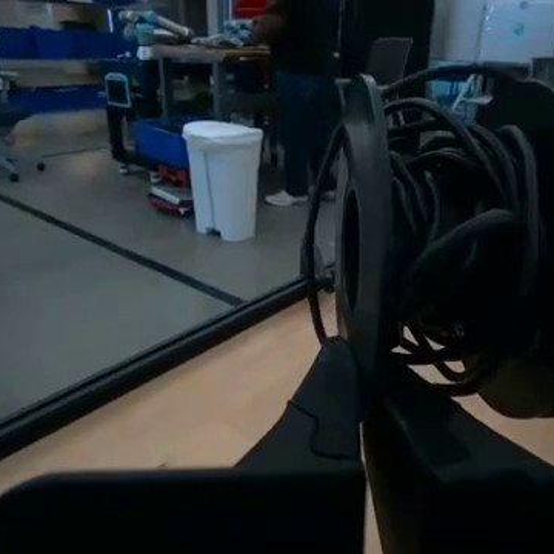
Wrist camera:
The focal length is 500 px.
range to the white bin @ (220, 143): 9 ft.
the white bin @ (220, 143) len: 2 ft.
